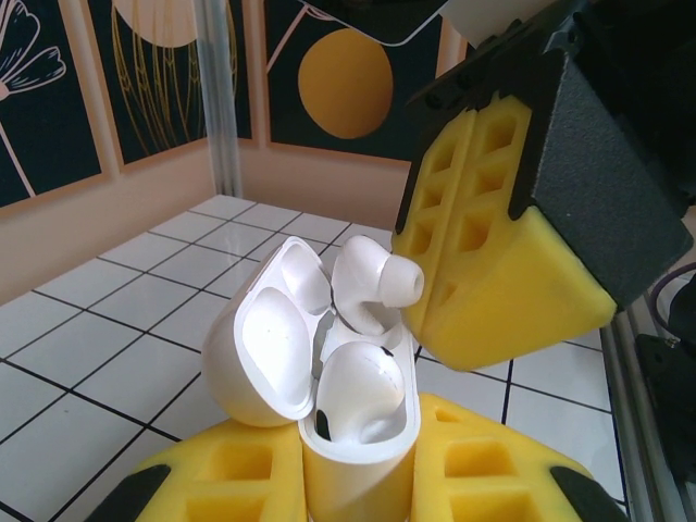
Is the camera closer to the surface at (78, 196) than to the surface at (608, 158)?

nope

Is the camera closer to the white charging case at pixel (360, 437) than to the surface at (676, 477)?

yep

Is the camera closer to the surface at (188, 409) than to the surface at (499, 136)?

nope

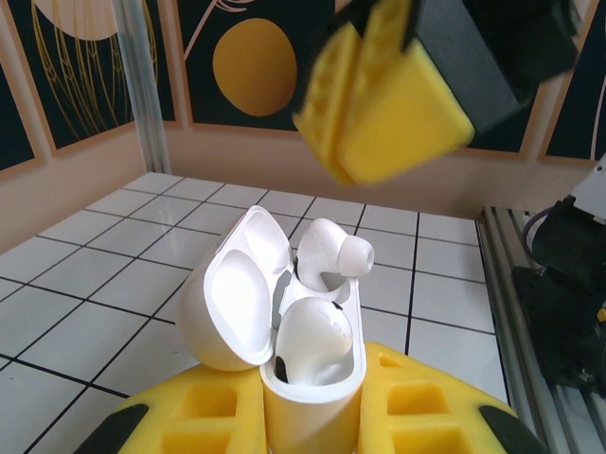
Is the camera closer to the open charging case at pixel (227, 313) than to the surface at (424, 218)?

yep

Is the camera closer to the raised earbud at pixel (334, 257) than to the surface at (92, 296)?

yep

Is the camera closer to the surface at (222, 127) than to the seated earbud at pixel (308, 340)?

nope

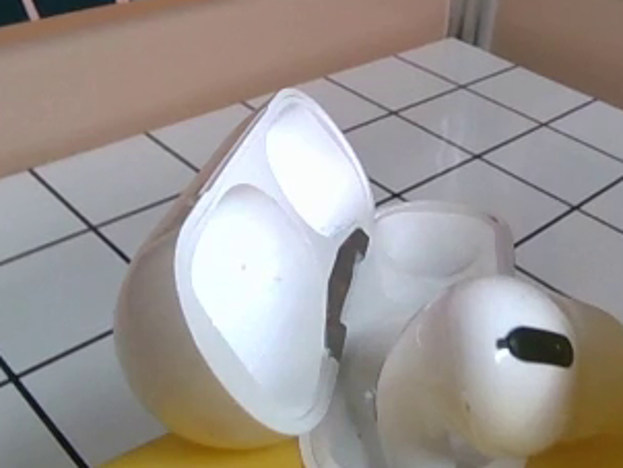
Is the camera closer to the surface at (535, 448) than to the surface at (355, 188)?

yep

Is the camera closer to the surface at (128, 326) than to the surface at (446, 281)?

yep

Is the camera closer to the surface at (372, 238) than to the surface at (89, 170)?

yep

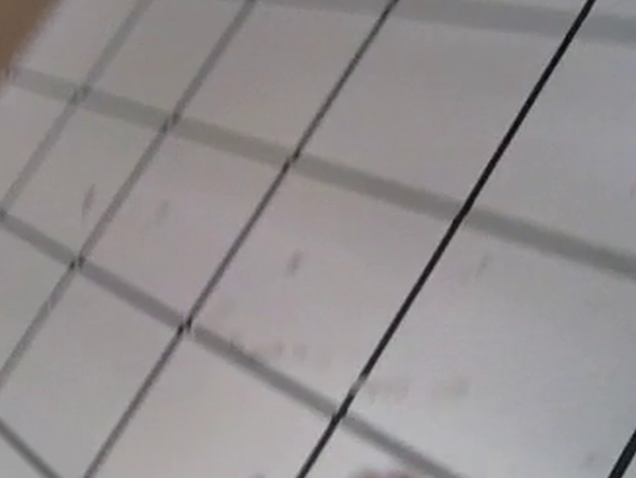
Is the camera closer to the surface at (153, 125) than to the surface at (205, 262)?

nope

Is the camera closer to the surface at (153, 80) than to the surface at (555, 98)?

nope

